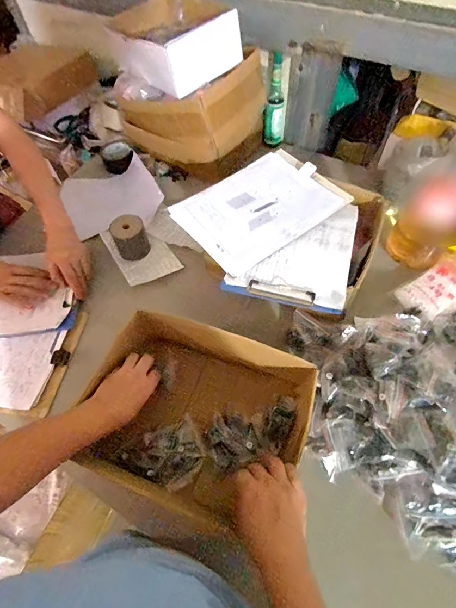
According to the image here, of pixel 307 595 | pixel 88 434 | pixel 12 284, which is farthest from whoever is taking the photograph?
pixel 12 284

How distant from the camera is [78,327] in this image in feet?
2.400

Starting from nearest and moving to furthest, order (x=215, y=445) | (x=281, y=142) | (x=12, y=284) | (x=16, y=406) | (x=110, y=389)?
(x=110, y=389) → (x=215, y=445) → (x=16, y=406) → (x=12, y=284) → (x=281, y=142)

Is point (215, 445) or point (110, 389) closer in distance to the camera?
point (110, 389)

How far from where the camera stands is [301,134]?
1028mm

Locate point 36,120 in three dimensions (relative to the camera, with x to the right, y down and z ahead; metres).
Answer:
(-0.644, -0.618, 1.162)

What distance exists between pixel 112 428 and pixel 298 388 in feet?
0.981

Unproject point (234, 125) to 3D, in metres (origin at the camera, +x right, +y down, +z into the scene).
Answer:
(0.018, -0.468, 0.906)

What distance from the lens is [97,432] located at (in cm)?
47.7

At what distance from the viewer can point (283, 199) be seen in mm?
734

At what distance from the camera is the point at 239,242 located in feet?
2.226

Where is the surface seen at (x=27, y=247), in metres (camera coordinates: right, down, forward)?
(-0.571, -0.160, 0.984)

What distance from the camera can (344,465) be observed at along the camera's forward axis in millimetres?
543

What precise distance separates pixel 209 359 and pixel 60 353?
1.053 feet

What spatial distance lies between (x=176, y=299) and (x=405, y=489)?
548mm

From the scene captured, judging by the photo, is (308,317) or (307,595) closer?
(307,595)

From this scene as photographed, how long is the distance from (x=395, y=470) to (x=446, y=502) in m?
0.072

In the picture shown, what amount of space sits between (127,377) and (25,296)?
0.395 meters

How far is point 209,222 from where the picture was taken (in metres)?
0.701

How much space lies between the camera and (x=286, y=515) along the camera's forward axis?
15.71 inches

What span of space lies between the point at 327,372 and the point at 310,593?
31.2 centimetres

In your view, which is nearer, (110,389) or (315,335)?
(110,389)

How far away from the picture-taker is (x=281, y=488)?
41.4cm
